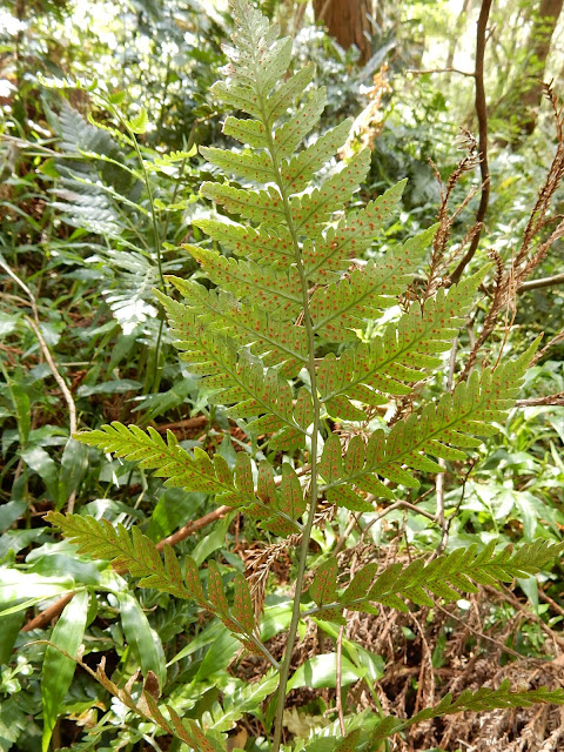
[request] How far does the fern leaf at column 432, row 434 lie from the point of view of this shot?
A: 957 mm B: 383 mm C: 606 mm D: 243 mm
[reply] B
[request] How far does the surface at column 381, row 451 lie from the point of view of this shot?
A: 1407 mm B: 209 mm C: 394 mm D: 745 mm
[reply] C
[request] How far does the broad green leaf at column 60, row 662 lie from the point of view of this shot?
A: 269 mm B: 556 mm
[reply] B
[request] How far does the fern frond at column 161, row 569 lie from the point of view of this shot?
A: 394 mm B: 281 mm
[reply] A
[request] How far does the dried brown frond at column 449, row 217 lie from the point of view of this shot?
A: 330 mm B: 932 mm C: 555 mm
[reply] C
[request] How far does the surface at column 272, row 319 lie from the point of view of this shot?
A: 264 mm B: 400 mm C: 174 mm
[reply] B
